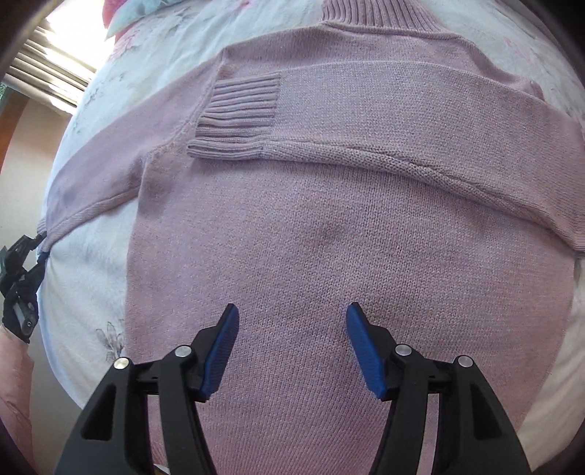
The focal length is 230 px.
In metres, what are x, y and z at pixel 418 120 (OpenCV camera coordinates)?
(0.091, -0.093, 0.125)

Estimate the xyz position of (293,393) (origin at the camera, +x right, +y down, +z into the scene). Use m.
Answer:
(0.001, 0.102, 0.133)

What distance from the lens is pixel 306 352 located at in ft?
0.44

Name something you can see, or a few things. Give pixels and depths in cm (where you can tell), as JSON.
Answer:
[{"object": "collar", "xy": [380, 18]}, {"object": "bed", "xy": [83, 278]}, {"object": "sweater", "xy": [329, 226], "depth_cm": 13.8}]

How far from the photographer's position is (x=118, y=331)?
0.18 meters

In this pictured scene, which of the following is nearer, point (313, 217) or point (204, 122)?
point (313, 217)

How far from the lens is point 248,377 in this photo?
0.462 feet

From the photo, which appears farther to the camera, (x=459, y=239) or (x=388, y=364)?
(x=459, y=239)

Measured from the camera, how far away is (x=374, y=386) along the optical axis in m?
0.07

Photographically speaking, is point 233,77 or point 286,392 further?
point 233,77

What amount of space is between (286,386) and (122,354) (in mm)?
189

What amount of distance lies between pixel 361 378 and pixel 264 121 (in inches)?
7.91

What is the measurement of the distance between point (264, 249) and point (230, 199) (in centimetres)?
4.8

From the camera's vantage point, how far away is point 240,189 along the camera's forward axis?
0.518 feet

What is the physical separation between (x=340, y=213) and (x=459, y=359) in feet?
0.35

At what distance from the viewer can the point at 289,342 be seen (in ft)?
0.45

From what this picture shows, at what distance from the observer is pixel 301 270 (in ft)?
0.46

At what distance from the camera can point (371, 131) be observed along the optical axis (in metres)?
0.13
